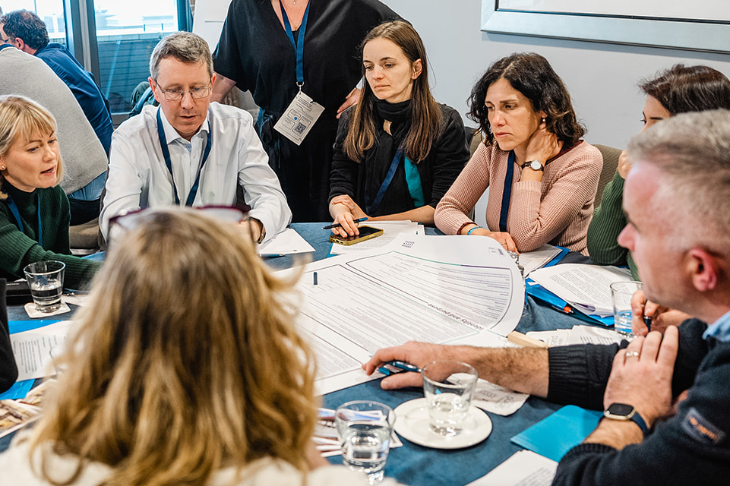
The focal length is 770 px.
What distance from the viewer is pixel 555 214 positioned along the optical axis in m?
2.37

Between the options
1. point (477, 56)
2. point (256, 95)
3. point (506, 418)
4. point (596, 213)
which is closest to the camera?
point (506, 418)

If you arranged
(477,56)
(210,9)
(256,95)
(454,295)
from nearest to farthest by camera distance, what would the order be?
(454,295) → (256,95) → (477,56) → (210,9)

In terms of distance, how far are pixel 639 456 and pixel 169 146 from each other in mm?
1988

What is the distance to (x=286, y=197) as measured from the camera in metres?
3.52

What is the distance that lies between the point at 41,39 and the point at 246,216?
2409 mm

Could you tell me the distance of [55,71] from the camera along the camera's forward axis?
12.6ft

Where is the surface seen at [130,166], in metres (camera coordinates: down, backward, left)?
(-0.26, -2.54, 0.79)

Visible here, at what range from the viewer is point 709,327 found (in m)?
1.16

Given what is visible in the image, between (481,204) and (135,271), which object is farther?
(481,204)

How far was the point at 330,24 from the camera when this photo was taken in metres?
3.42

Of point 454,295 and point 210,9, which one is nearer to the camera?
point 454,295

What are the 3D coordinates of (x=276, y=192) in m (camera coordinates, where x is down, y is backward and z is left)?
(-0.18, -2.70, 0.31)

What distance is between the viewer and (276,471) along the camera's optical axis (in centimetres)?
72

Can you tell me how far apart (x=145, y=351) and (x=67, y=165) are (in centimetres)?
267

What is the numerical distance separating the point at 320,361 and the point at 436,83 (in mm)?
3386

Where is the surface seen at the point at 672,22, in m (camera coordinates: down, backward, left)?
(-0.90, -3.29, -1.24)

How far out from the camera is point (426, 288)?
6.29 ft

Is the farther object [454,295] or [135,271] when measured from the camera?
[454,295]

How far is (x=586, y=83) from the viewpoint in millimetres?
3736

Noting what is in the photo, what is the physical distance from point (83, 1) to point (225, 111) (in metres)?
3.98

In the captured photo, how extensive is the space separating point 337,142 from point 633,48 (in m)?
1.42

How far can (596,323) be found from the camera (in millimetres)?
1790
